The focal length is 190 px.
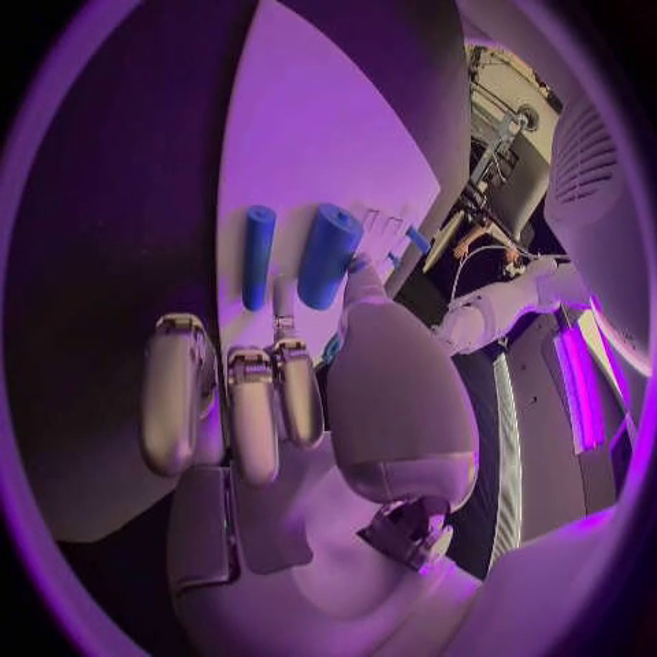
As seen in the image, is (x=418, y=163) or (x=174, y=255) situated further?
(x=418, y=163)

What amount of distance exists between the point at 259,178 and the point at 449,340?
16.27 inches

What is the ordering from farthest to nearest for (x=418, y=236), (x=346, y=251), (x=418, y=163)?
1. (x=418, y=236)
2. (x=418, y=163)
3. (x=346, y=251)

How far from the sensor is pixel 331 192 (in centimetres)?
11.4

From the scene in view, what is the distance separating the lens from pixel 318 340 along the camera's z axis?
29.8 centimetres

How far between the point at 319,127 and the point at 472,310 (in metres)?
0.446

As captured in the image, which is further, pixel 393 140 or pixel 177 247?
pixel 393 140

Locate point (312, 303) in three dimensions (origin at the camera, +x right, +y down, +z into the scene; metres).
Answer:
(-0.009, -0.015, 0.141)

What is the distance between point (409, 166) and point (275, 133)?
16.1 cm

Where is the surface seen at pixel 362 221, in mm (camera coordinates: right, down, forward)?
(32, -72, 144)

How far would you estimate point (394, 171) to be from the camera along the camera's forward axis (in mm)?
146

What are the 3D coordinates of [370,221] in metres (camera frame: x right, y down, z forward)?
(0.041, -0.074, 0.149)

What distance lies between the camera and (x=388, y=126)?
0.338ft

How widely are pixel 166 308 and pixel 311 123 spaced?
0.111 metres

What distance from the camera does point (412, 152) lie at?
0.143 meters

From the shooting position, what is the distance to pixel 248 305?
106 millimetres

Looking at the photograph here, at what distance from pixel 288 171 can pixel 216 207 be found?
0.130ft

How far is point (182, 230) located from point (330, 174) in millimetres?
90

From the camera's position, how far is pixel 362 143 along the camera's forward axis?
3.95 inches

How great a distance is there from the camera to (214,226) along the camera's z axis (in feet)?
0.252

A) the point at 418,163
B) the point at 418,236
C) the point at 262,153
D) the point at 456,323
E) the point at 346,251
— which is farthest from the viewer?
the point at 456,323

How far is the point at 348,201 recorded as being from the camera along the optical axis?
0.132 metres

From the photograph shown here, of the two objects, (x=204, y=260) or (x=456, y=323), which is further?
(x=456, y=323)
